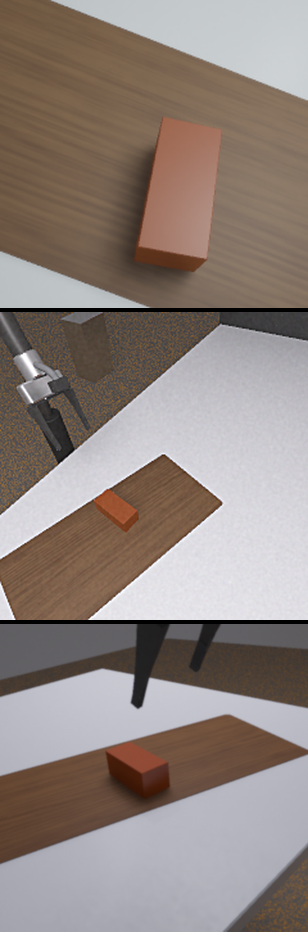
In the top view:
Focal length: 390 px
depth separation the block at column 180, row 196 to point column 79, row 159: 5.6 cm
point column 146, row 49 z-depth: 41.1 cm
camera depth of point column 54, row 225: 31.5 cm
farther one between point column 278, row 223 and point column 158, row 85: point column 158, row 85
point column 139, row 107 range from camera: 37.7 cm
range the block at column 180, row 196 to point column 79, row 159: 10.4 cm
